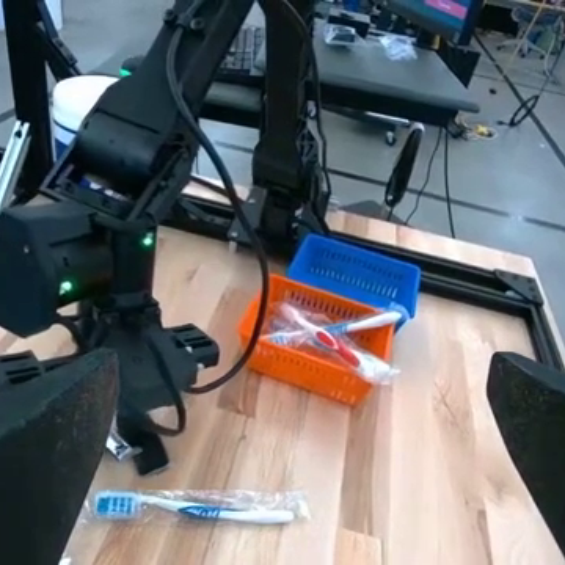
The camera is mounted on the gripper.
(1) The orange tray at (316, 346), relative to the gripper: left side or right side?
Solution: right
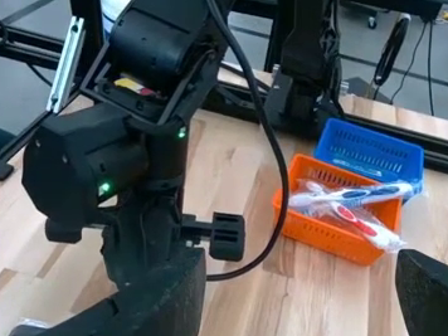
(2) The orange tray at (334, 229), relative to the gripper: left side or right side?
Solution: right
